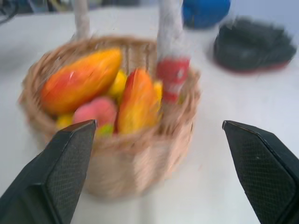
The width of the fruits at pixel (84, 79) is 0.047 meters.
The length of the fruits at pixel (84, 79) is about 0.109 meters.
